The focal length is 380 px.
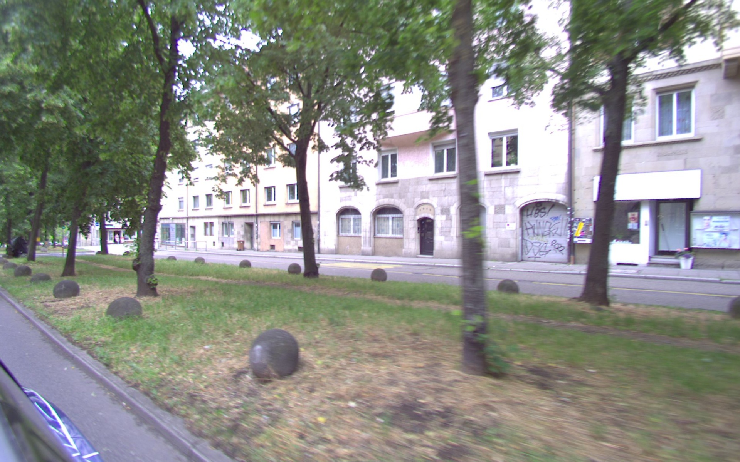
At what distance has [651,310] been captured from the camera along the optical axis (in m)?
6.80

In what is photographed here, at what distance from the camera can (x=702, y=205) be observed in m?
13.4

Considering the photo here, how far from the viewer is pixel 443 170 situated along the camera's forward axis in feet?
66.9

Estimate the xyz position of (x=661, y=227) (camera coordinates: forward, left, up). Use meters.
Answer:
(15.14, -11.70, 0.08)

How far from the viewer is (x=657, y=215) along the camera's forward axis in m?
15.1

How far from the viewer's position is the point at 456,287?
9.99 metres

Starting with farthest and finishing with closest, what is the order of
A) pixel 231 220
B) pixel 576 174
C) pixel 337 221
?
pixel 231 220 > pixel 337 221 > pixel 576 174

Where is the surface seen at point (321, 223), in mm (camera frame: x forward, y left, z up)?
(26605, 2938, 396)

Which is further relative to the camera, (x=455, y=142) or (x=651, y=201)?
(x=651, y=201)

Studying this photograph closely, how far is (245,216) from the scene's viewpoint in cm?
3314

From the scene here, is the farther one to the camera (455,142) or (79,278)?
(79,278)

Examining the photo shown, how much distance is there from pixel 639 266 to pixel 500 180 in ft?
21.1

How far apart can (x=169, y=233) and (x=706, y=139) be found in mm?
52876

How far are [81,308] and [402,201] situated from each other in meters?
16.6

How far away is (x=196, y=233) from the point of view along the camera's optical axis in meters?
40.4

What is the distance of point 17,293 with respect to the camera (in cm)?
966

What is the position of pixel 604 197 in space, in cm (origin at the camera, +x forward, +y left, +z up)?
(1534, -960, 124)

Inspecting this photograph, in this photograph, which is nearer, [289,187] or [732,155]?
[732,155]

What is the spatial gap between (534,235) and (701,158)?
20.7 feet

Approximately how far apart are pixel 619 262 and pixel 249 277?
14.1 metres

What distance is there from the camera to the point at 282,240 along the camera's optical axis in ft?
97.9

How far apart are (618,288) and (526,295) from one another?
14.2 feet

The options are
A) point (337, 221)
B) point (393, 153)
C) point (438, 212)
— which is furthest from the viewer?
point (337, 221)
